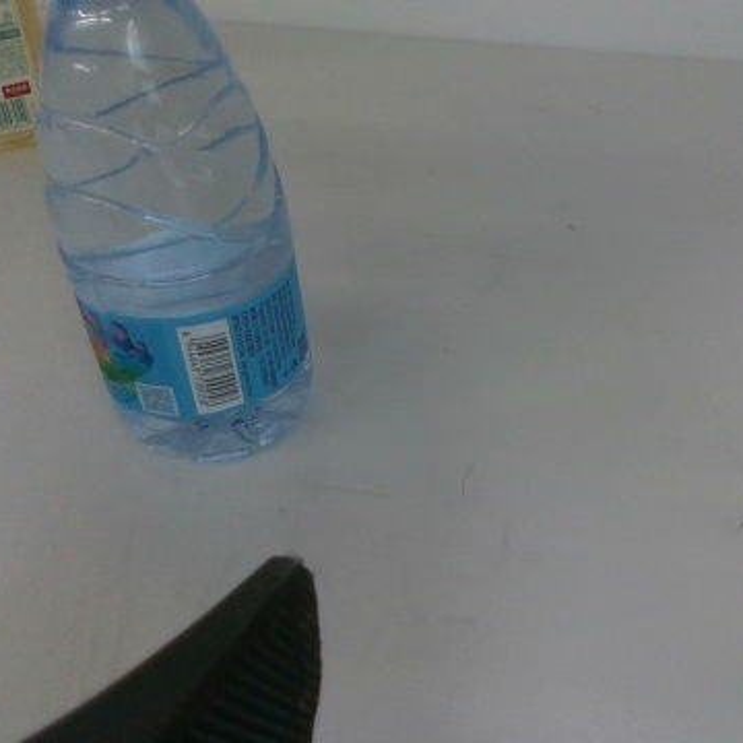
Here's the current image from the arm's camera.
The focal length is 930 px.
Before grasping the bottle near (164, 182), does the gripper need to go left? yes
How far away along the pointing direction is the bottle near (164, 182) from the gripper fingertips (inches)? The fingertips would draw level with the bottle near (164, 182) after a forward move of 5.5 in.
